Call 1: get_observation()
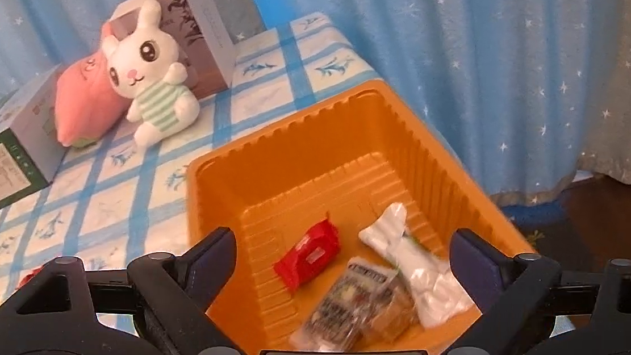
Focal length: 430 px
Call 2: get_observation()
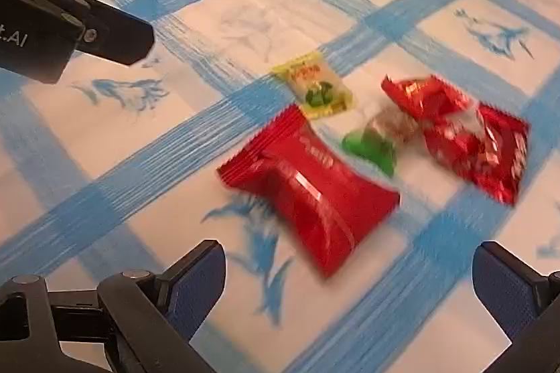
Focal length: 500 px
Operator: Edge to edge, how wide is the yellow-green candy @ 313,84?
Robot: 26 millimeters
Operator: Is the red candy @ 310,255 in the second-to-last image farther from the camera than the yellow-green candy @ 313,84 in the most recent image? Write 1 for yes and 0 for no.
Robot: 1
